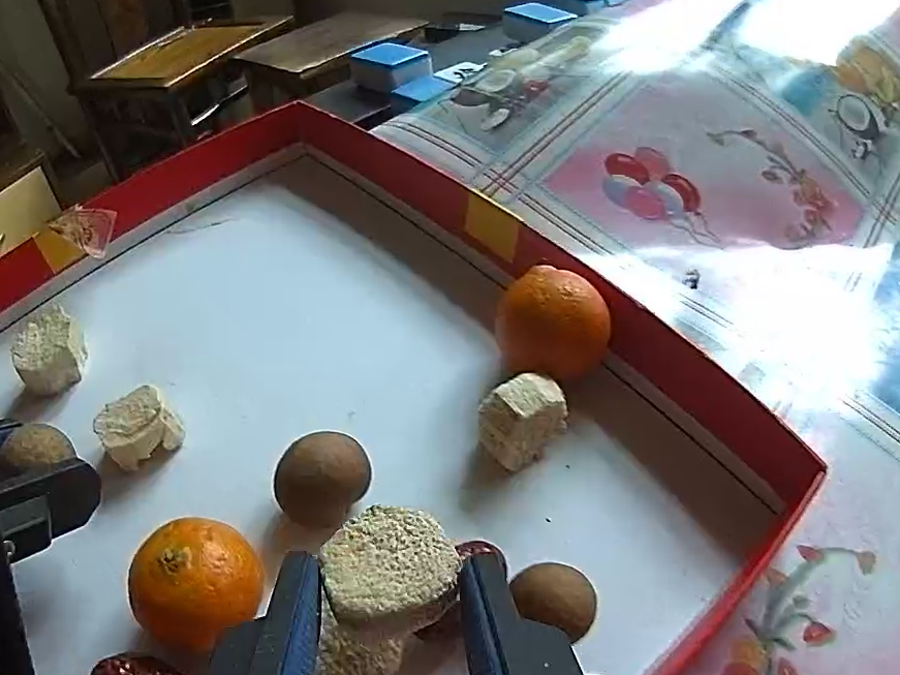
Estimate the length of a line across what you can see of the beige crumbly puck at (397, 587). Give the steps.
True span ≈ 2.5 cm
Opposite edges: (361, 514), (418, 628)
Apparent span = √((418 - 361)² + (628 - 514)²) = 127 px
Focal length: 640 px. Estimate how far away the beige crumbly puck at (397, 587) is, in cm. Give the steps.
Distance = focal length · true span / apparent span = 640 · 2.5 / 127 = 12.6 cm
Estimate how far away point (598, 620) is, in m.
0.150
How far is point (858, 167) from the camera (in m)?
0.245
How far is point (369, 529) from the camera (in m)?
0.125
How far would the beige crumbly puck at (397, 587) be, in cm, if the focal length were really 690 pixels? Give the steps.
Distance = focal length · true span / apparent span = 690 · 2.5 / 127 = 13.6 cm
